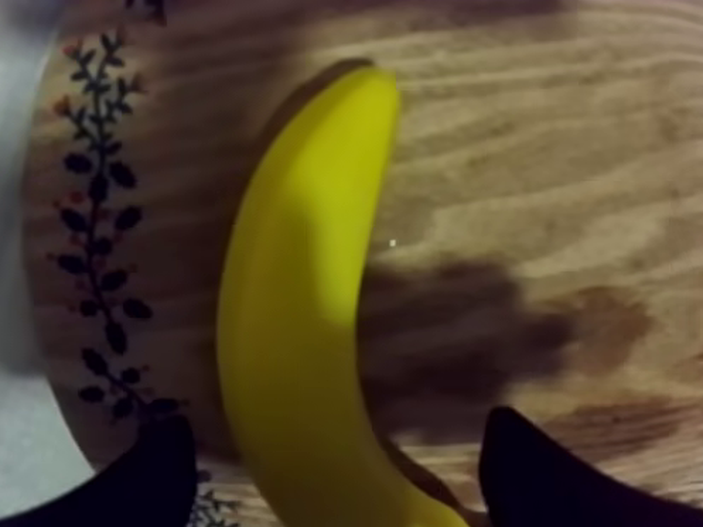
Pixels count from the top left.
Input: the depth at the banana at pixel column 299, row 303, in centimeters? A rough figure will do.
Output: 12 cm.
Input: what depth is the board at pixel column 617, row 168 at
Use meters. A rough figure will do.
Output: 0.14 m.
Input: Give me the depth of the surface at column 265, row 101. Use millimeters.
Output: 129 mm.
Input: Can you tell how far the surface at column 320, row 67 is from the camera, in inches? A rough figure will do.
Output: 5 in.
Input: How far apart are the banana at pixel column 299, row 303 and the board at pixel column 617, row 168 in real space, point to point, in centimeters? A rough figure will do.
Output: 10 cm.
